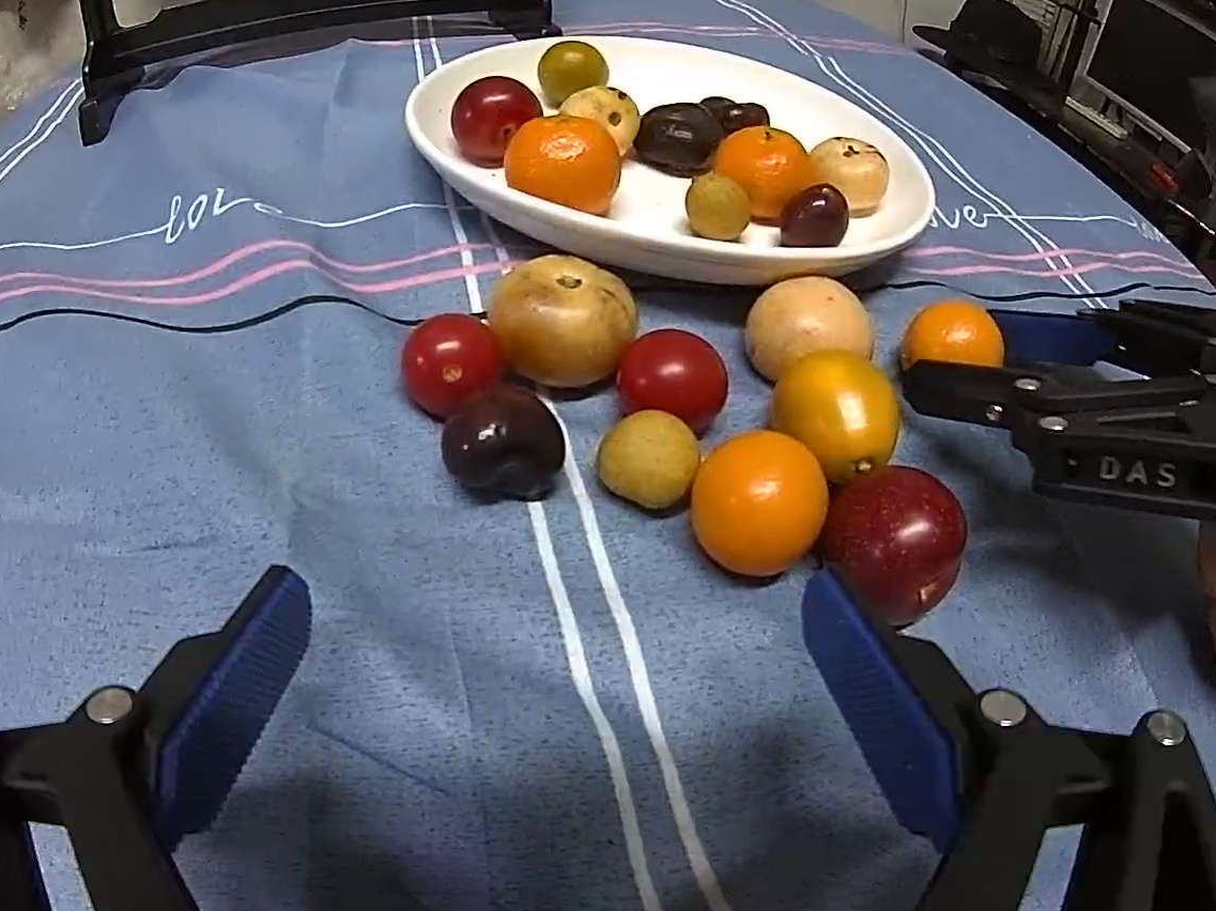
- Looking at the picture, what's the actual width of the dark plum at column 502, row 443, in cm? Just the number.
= 3.2
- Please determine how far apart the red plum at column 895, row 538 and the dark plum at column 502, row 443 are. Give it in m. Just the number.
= 0.100
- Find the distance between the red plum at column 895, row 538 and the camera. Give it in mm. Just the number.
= 137
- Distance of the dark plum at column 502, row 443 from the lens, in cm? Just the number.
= 16.4
